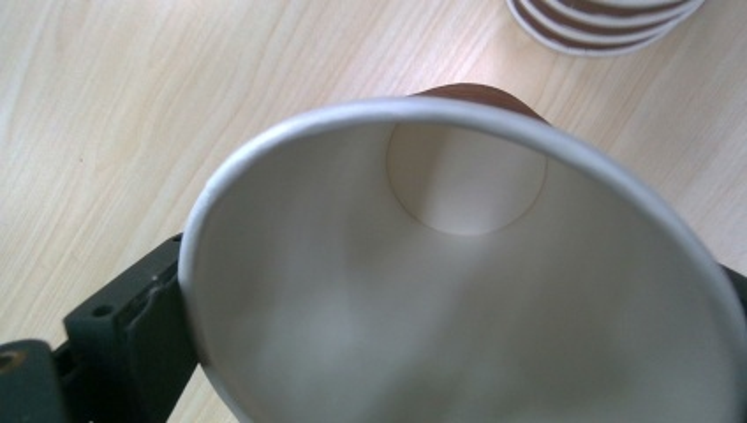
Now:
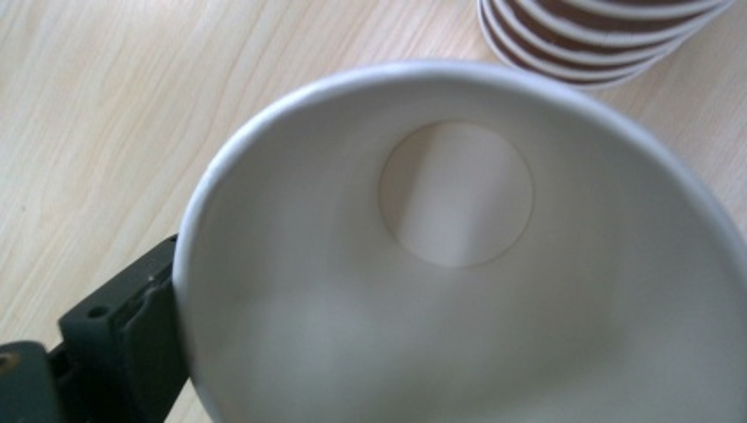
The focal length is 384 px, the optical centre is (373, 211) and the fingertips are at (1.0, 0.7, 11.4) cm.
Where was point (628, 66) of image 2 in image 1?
[644, 28]
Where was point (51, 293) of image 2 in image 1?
[105, 236]
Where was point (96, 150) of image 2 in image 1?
[145, 108]
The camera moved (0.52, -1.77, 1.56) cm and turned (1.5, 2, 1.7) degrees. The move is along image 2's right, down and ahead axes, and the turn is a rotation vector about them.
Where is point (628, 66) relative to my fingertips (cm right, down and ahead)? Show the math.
Match in image 1: (644, 28)
Lens distortion: small
With the camera's turn undone = (644, 28) rotated by (-1.5, -2, -1.7) degrees = (616, 37)
Disparity in y = 37 - 66 = -29 px
Pixels from centre = 37 - 211 = -174 px
Depth = (focal length × move down - pixels from centre × move ahead) / disparity = (384 × (-1.77) - (-174) × 1.56) / (-29) = (-679.68 - (-271.44)) / (-29) = -408.24 / (-29) = 14.1 cm
Right of the camera ≈ 9.5 cm
Down from the camera ≈ -5.4 cm
Offset = (right, down, depth) - fingertips = (9.5, -5.4, 14.1) - (1.0, 0.7, 11.4) = (8.5, -6.1, 2.7) cm
Between the fingers? no
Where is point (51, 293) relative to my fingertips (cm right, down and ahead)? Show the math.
Match in image 1: (105, 236)
Lens distortion: small
With the camera's turn undone = (105, 236) rotated by (-1.5, -2, -1.7) degrees = (85, 255)
Disparity in y = 255 - 293 = -38 px
Pixels from centre = 255 - 211 = 44 px
Depth = (focal length × move down - pixels from centre × move ahead) / disparity = (384 × (-1.77) - 44 × 1.56) / (-38) = (-679.68 - 68.64) / (-38) = -748.32 / (-38) = 19.7 cm
Right of the camera ≈ -16.7 cm
Down from the camera ≈ 4.2 cm
Offset = (right, down, depth) - fingertips = (-16.7, 4.2, 19.7) - (1.0, 0.7, 11.4) = (-17.7, 3.5, 8.3) cm
Between the fingers? no
